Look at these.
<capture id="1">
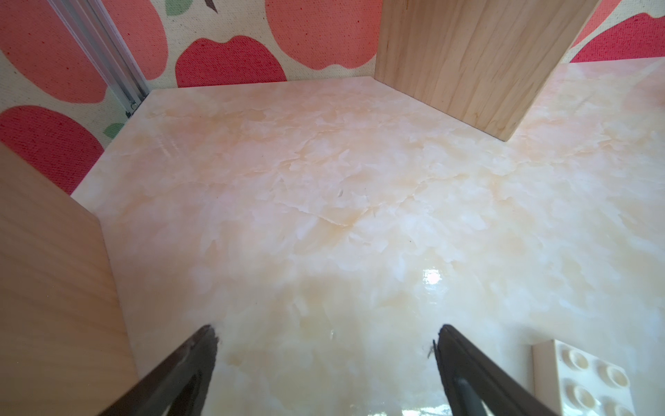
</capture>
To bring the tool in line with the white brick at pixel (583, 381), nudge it right.
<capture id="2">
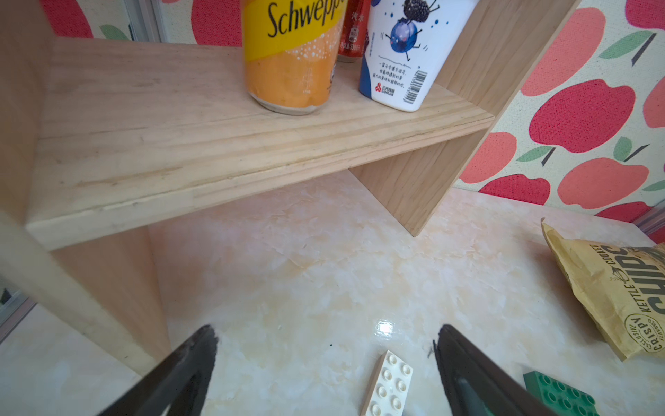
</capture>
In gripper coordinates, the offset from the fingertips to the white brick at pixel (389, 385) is 6 cm to the right, 18 cm down and 7 cm forward.
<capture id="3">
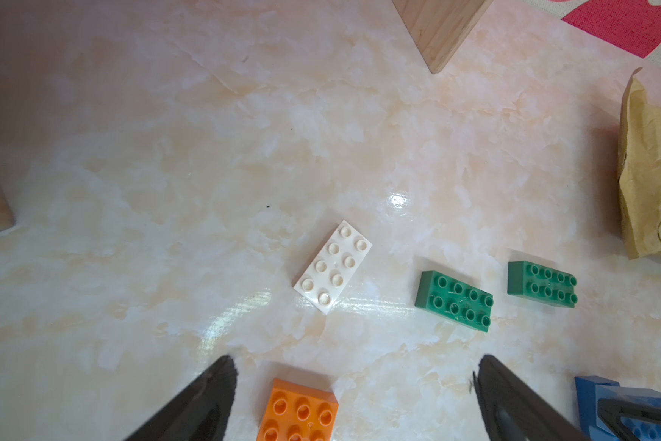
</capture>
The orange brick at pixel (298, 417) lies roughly 11 cm from the fingertips.
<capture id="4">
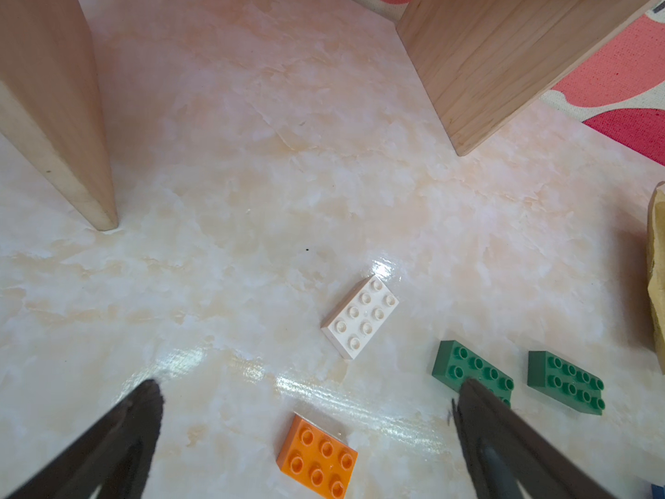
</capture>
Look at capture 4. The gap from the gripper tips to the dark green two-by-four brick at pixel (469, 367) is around 23 cm.
